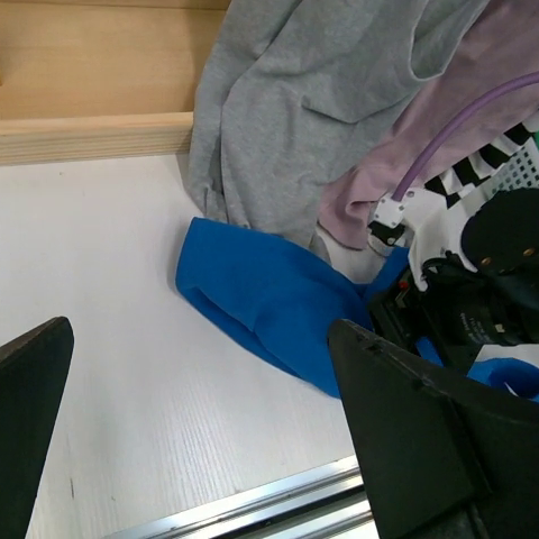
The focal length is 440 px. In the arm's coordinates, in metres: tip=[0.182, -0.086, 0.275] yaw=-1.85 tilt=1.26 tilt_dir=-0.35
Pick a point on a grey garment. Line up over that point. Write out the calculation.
Grey garment: at (346, 64)
Going straight down, the gripper lands at: (134, 404)
Offset right in the picture ≈ 0.184 m
Offset up in the picture ≈ 0.339 m
Picture right, in the arm's axes = (cos(yaw), sin(yaw)) = (cos(-1.85), sin(-1.85)) = (-0.276, -0.961)
Picture up, in the arm's axes = (-sin(yaw), cos(yaw)) = (0.961, -0.276)
Move = offset right · picture right + offset up · picture up = 0.184 · (-0.276, -0.961) + 0.339 · (0.961, -0.276) = (0.275, -0.270) m
Target = tip + move = (0.182, -0.086) + (0.275, -0.270) = (0.457, -0.356) m
Length of the move = √(0.275² + (-0.270)²) = 0.385 m
Lined up before moving (within 0.02 m)? 0.385 ≥ 0.02, so no
